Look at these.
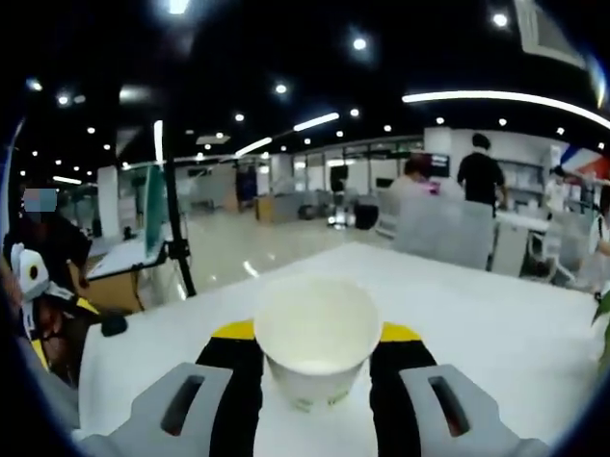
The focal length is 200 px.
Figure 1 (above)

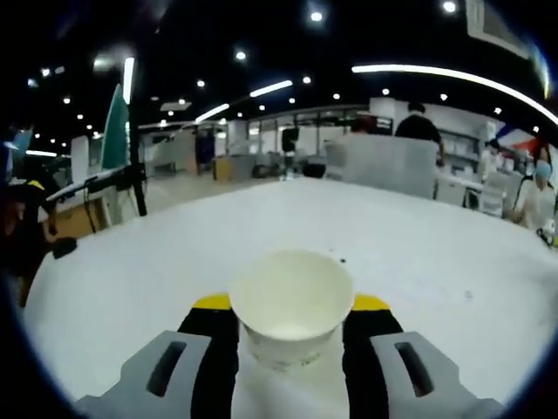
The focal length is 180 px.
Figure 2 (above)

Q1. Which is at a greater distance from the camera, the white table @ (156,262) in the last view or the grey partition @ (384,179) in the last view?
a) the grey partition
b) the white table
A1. a)

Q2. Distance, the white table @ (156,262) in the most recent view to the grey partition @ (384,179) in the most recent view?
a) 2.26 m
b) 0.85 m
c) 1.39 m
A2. b)

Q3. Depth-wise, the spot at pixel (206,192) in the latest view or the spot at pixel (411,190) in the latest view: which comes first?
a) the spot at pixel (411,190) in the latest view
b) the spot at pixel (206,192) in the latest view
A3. a)

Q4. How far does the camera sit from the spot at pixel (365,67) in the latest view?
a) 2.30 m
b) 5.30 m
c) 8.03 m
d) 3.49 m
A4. a)

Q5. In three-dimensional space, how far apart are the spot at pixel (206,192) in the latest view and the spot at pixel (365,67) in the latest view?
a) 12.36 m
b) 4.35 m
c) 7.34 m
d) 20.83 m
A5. b)

